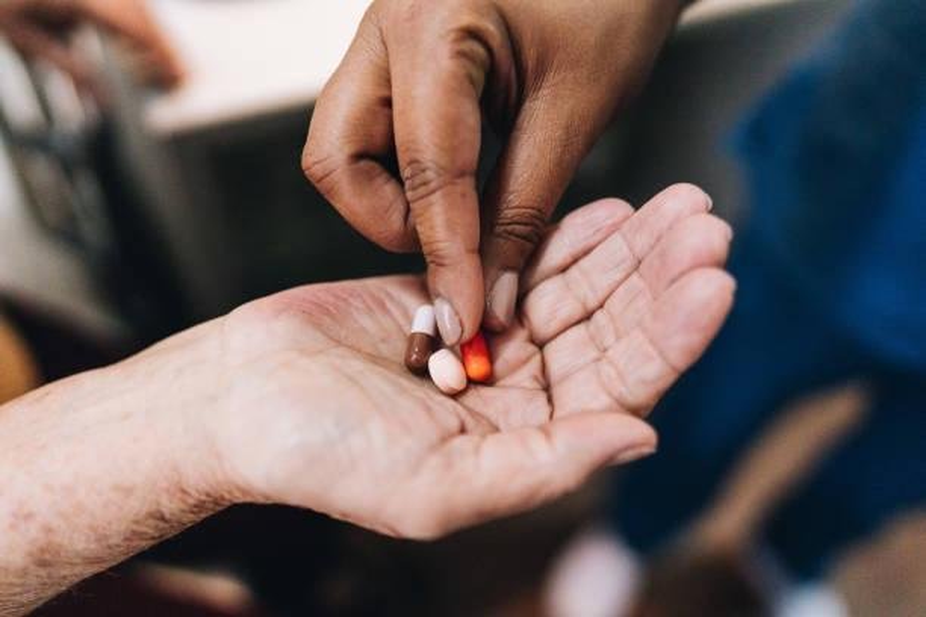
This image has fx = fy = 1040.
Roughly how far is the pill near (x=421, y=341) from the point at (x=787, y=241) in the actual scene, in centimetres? ~14.1 cm
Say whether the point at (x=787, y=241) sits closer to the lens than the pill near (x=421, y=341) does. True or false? False.
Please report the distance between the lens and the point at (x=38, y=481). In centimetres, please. It's 27.0 cm away.
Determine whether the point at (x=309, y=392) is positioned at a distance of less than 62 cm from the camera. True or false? True.
